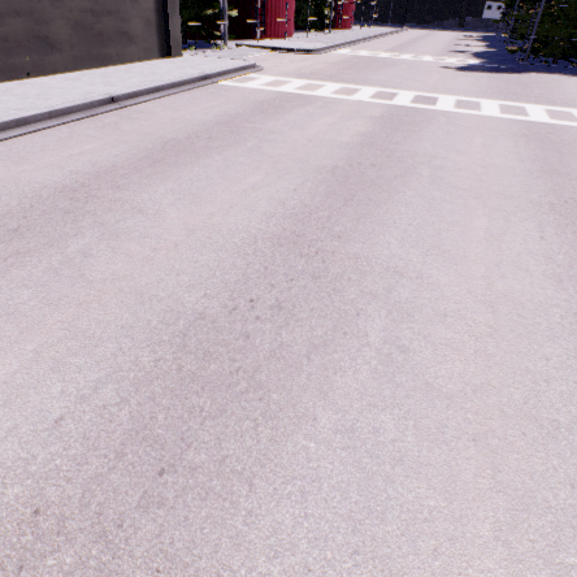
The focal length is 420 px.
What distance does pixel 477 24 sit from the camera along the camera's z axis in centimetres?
6776

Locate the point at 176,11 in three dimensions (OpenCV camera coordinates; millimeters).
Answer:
(-5127, -12650, 17672)

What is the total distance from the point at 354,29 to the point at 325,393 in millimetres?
60057

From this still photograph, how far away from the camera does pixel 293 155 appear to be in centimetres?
844

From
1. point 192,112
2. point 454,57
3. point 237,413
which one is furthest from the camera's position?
point 454,57

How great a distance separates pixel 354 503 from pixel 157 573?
1.21 m

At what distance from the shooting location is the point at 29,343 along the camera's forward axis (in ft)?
12.3

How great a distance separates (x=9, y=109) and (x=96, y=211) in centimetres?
603

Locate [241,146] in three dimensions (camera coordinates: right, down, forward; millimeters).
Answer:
(-1043, -3126, 8773)

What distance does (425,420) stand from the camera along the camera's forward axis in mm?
3348

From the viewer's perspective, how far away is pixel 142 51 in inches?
662

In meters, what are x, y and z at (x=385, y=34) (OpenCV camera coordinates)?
(10.89, -28.80, 44.74)

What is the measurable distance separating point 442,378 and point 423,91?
1500cm

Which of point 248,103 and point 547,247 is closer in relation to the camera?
point 547,247

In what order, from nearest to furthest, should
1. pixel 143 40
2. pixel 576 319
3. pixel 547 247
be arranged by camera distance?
pixel 576 319
pixel 547 247
pixel 143 40

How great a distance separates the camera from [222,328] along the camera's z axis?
13.3 feet

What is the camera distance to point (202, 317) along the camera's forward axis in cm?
416

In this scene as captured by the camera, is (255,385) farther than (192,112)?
No

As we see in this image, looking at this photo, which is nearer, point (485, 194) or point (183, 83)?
point (485, 194)

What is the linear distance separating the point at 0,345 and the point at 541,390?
4711mm

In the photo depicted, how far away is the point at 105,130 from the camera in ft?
30.3

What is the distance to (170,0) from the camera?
17.2m

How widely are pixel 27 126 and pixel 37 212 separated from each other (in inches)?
185
